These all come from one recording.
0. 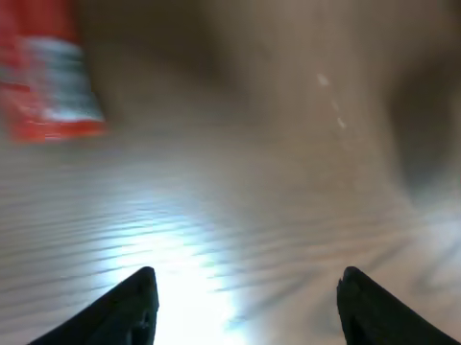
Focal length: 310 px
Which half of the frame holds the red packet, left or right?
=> left
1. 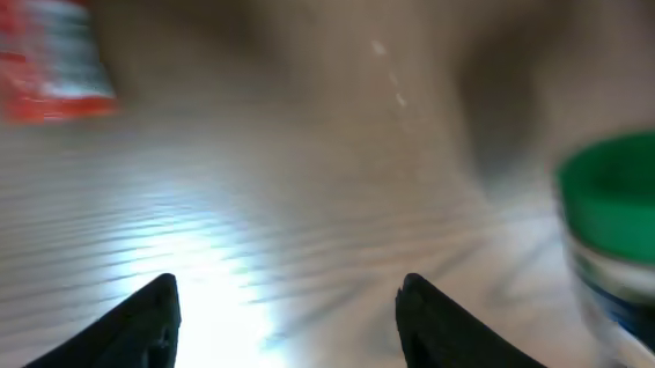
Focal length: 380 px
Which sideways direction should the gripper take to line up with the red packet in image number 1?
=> left
